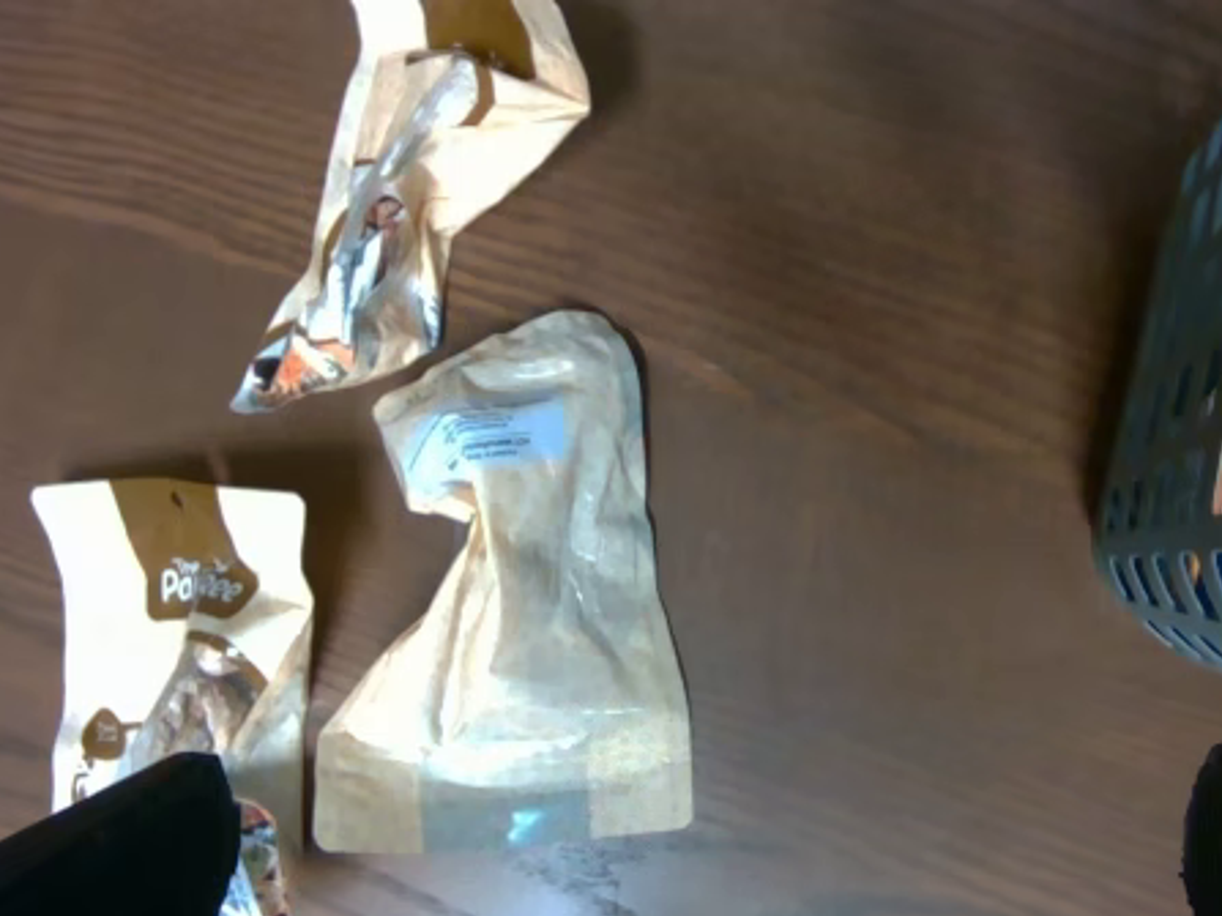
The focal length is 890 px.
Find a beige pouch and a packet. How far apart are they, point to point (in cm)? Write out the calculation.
Beige pouch: pixel (187, 591), depth ≈ 38.9 cm
Packet: pixel (501, 742), depth ≈ 36.1 cm
Gap in the image plane ≈ 15.5 cm
Depth gap = 38.9 − 36.1 = 2.8 cm
Total distance = √(gap in the image plane² + depth gap²) = √(15.5² + 2.8²) = 15.8 cm
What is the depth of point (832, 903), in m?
0.374
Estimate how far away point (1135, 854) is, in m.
0.369
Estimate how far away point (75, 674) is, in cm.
40.3
